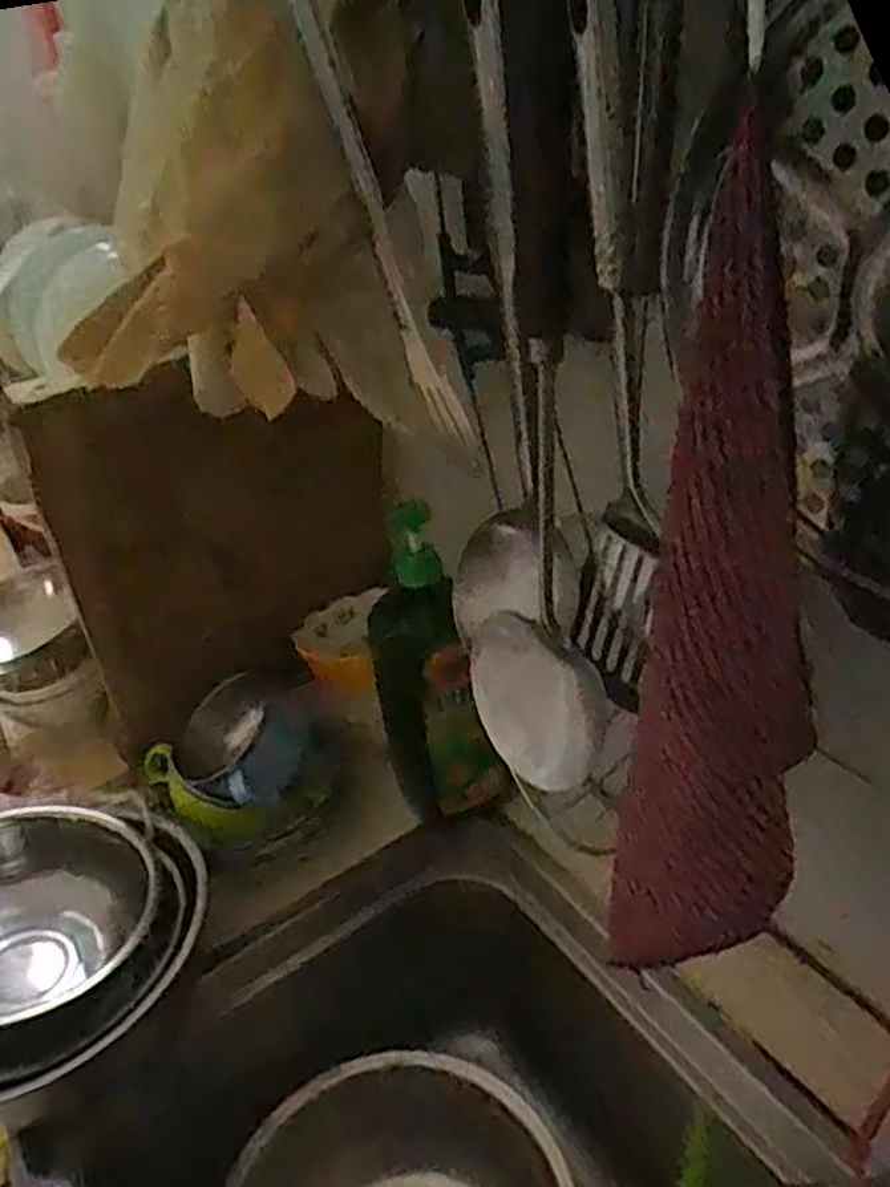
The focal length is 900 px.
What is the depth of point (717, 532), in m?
0.331
